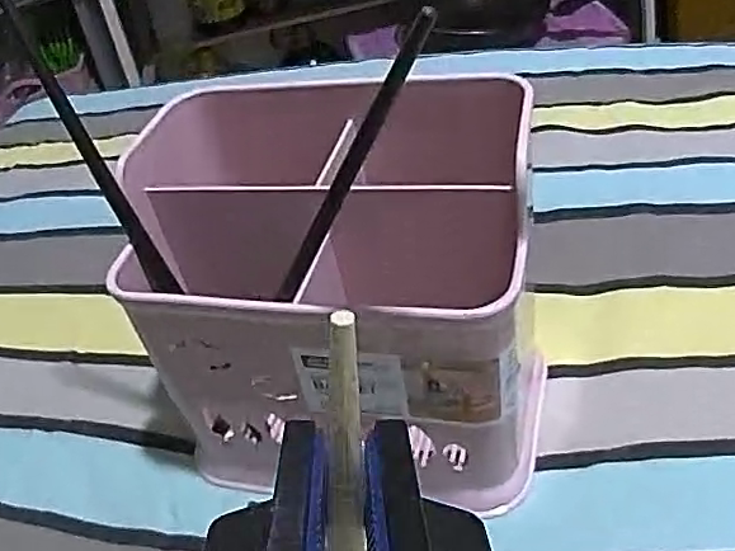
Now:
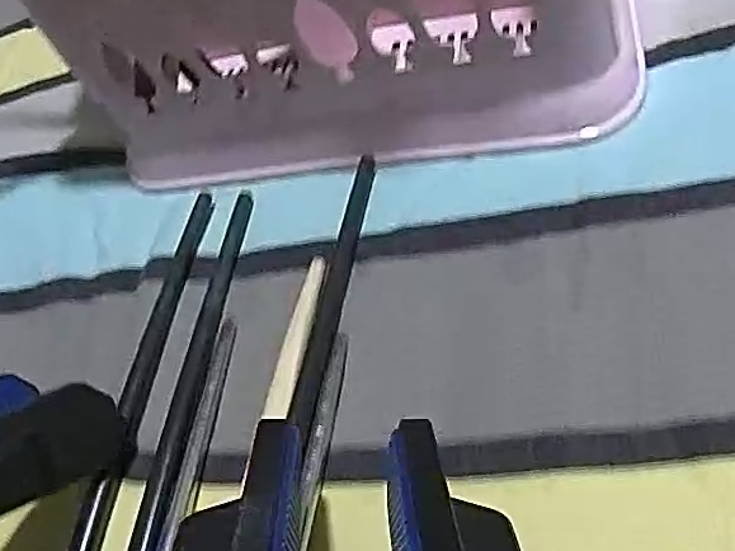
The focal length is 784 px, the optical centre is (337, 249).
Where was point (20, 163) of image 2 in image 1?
[112, 430]
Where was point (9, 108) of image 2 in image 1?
[96, 370]
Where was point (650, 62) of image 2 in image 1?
[537, 467]
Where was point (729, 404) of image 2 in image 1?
out of view
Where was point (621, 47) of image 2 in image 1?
[519, 463]
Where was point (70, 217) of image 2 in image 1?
[152, 486]
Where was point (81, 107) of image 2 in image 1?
[157, 393]
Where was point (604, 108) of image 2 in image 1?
[501, 500]
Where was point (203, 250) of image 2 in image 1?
hidden
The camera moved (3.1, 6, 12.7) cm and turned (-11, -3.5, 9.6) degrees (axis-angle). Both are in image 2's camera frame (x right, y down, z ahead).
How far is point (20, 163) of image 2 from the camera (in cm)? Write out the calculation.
In image 1: (112, 430)
Lens distortion: too large to triangulate
Estimated depth ≈ 25.3 cm
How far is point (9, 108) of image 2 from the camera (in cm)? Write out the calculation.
In image 1: (96, 370)
Lens distortion: too large to triangulate
Estimated depth ≈ 28.2 cm
